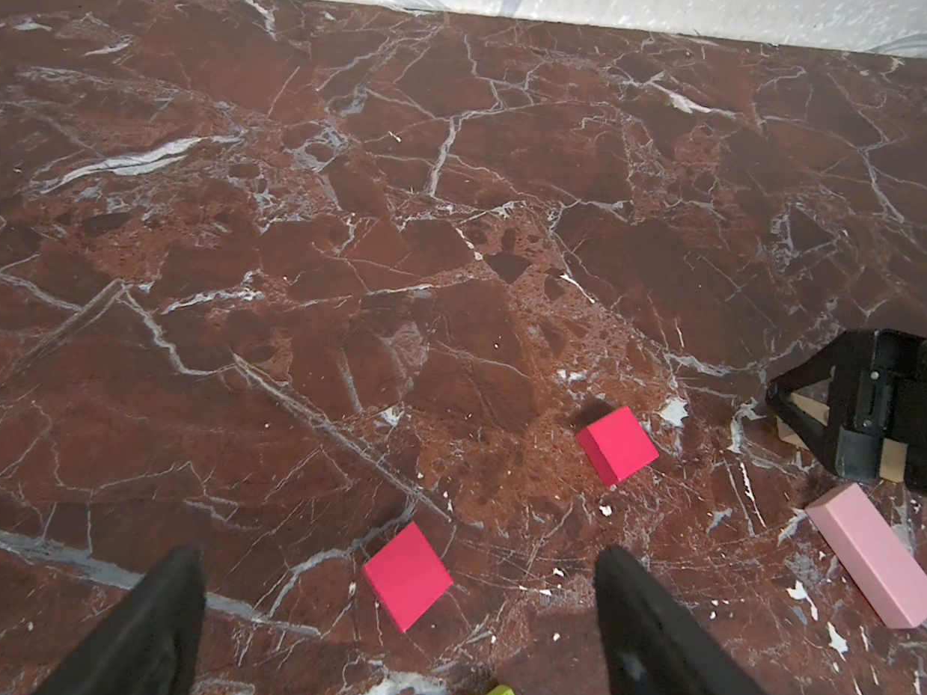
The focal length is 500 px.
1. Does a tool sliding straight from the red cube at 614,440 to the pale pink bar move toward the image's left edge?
No.
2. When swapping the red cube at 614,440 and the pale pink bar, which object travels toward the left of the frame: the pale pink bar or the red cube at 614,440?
The pale pink bar.
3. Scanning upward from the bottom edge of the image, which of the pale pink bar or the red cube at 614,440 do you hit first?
The pale pink bar.
